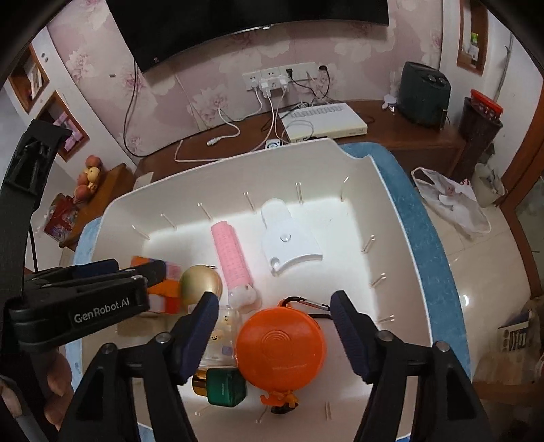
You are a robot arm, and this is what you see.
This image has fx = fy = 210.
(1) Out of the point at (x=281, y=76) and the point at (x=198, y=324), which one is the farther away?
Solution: the point at (x=281, y=76)
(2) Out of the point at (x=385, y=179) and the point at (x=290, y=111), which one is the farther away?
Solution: the point at (x=290, y=111)
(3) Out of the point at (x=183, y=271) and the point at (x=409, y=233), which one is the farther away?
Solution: the point at (x=183, y=271)
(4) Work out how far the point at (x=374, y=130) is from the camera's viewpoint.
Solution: 72.5 cm
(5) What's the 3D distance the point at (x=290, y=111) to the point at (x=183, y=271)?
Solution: 85.0 cm
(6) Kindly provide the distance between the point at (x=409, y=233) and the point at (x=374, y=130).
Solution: 73.9 cm
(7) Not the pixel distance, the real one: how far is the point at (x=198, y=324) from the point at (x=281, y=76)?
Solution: 100.5 cm
